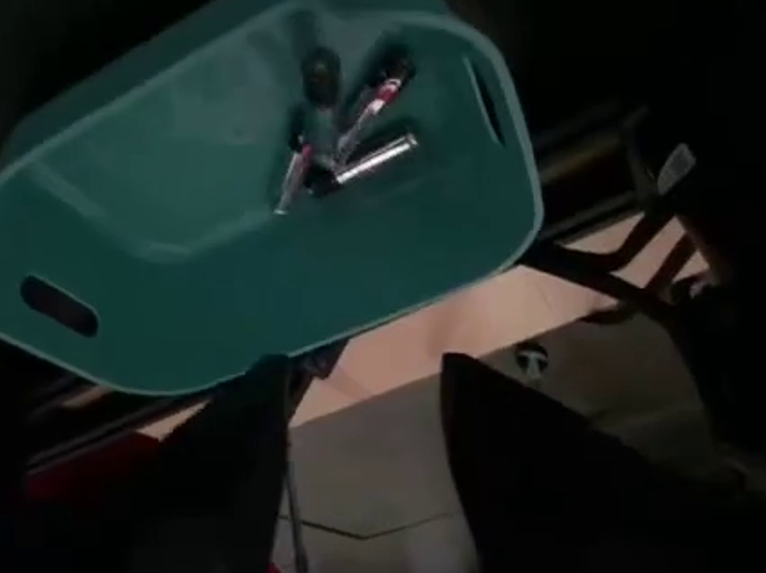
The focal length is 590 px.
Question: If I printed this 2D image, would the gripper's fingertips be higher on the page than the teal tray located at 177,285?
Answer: no

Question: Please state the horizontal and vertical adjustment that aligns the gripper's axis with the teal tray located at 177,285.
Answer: left by 6.1 cm; down by 2.9 cm

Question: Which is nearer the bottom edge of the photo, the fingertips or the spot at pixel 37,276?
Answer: the fingertips

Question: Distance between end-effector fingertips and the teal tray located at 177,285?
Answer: 12.9 cm

